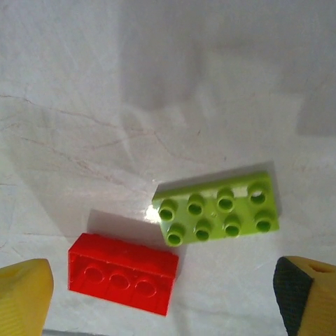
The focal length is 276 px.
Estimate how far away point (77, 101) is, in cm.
15.1
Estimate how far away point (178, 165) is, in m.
0.15
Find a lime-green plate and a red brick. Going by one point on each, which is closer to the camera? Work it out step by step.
Lime-green plate: pixel (218, 209), depth ≈ 14.2 cm
Red brick: pixel (121, 273), depth ≈ 16.5 cm
Compare the depths: 14.2 < 16.5
Answer: lime-green plate
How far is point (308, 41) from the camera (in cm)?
12.1
